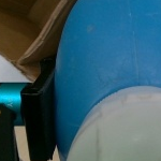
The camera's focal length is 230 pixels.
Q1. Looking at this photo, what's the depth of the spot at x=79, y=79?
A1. 8.4 centimeters.

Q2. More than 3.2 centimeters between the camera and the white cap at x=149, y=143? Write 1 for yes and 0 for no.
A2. 1

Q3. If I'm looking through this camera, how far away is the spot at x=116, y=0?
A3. 9.0 centimeters.

